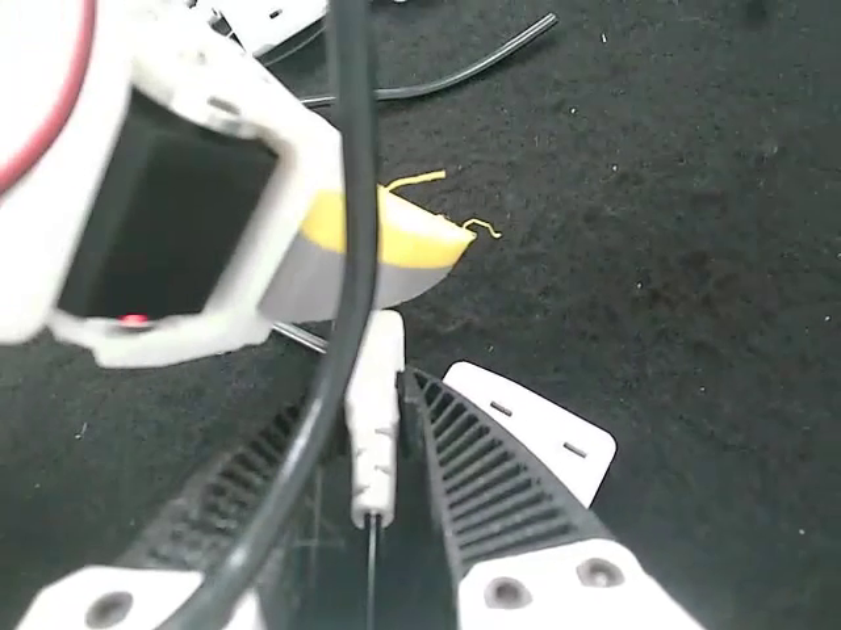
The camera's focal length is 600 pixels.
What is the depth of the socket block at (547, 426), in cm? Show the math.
Actual size: about 4.2 cm
Opposite edges: (480, 367), (604, 476)
Apparent size = sqrt((604 - 480)^2 + (476 - 367)^2) = 165 px
Distance = focal length * actual size / apparent size = 600 * 4.2 / 165 = 15.3 cm
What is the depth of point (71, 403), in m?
0.185
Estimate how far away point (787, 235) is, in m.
0.201
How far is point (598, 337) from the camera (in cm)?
18.8
